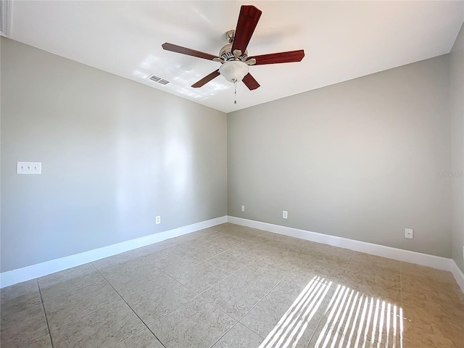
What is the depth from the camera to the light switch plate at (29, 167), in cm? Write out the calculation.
Edge pixels: (16, 167), (41, 167)
Real span across the line of sight ~ 26.9 cm
Span in pixels = 41 - 16 = 25 px
Focal length ~ 180 px
Depth = focal length * real span / span in pixels = 180 * 26.9 / 25 = 193.7 cm
